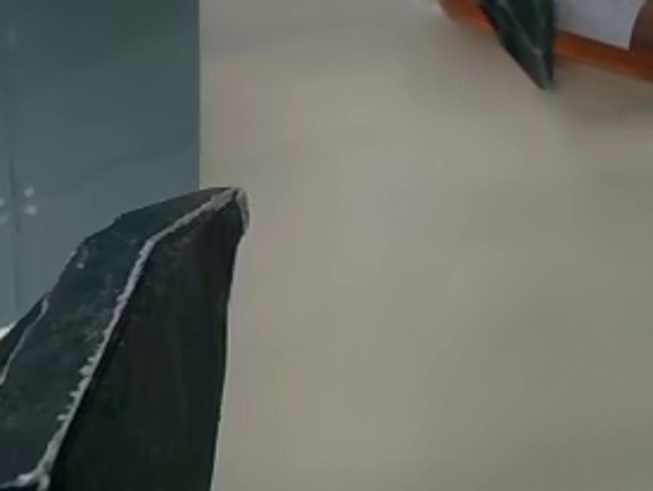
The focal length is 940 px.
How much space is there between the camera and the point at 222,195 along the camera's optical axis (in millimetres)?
97

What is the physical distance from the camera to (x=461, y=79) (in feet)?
0.943

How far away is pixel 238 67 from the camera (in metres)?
0.314

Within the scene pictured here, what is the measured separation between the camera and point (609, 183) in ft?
0.814

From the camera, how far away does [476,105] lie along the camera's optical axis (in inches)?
10.95

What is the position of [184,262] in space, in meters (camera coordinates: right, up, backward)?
(-0.012, -0.001, -0.085)

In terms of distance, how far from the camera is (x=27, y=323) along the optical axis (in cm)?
7.2

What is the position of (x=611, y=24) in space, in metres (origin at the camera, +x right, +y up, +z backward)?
(0.082, 0.064, -0.259)

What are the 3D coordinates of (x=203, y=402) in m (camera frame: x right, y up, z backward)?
(-0.011, -0.014, -0.089)

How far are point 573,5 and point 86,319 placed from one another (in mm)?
230

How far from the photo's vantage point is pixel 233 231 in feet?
0.328

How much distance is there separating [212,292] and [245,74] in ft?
0.745

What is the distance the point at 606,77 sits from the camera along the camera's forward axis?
0.275 m

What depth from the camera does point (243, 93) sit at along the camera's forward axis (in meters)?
0.305
